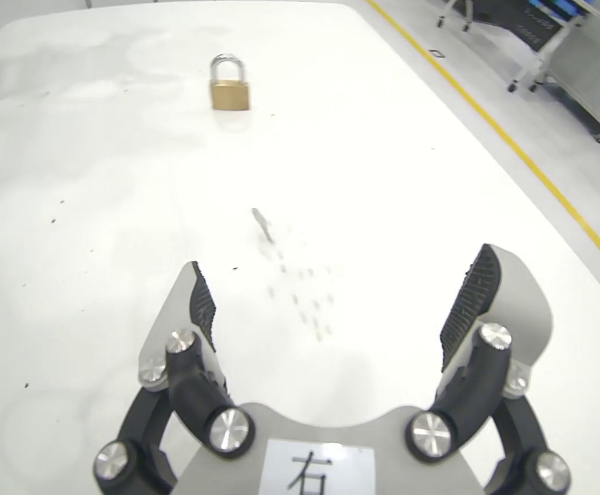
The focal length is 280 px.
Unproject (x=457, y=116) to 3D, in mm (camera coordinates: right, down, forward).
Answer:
(1020, -843, 1665)

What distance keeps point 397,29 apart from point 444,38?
0.46 m

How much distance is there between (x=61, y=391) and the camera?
188 millimetres

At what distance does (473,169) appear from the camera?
0.35 metres

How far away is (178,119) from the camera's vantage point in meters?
0.32

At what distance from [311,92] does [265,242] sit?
0.805ft

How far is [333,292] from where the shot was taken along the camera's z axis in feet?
0.79

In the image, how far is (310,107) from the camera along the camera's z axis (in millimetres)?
359

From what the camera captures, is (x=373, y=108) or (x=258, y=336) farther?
(x=373, y=108)

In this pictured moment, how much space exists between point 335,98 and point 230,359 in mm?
352

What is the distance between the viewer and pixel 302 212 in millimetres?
277

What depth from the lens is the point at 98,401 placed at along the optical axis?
0.614 ft

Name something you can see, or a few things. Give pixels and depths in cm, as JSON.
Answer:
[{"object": "key", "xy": [263, 225], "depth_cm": 26.5}, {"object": "padlock", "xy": [230, 89], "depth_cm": 31.9}]

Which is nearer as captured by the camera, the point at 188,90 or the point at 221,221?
the point at 221,221

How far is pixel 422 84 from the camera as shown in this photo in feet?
1.41

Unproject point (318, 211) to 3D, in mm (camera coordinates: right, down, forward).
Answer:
(21, -36, 280)

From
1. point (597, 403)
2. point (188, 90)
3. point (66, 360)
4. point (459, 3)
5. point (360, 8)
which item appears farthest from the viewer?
point (459, 3)

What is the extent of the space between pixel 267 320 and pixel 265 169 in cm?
16.3
